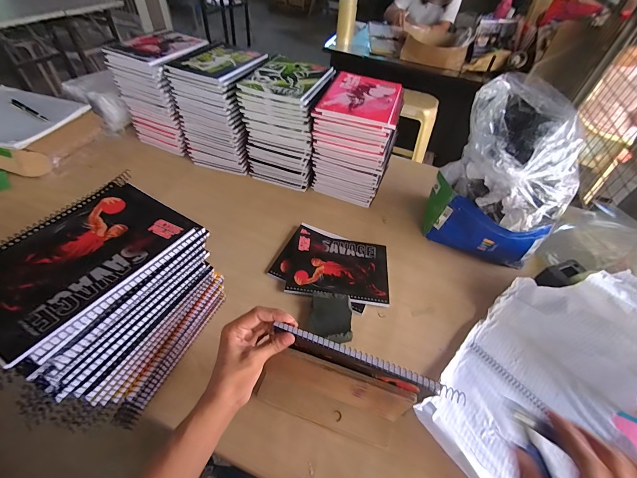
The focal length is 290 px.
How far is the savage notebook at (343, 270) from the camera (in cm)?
58.2
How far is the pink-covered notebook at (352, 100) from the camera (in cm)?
63.2
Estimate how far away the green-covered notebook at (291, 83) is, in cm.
66.0
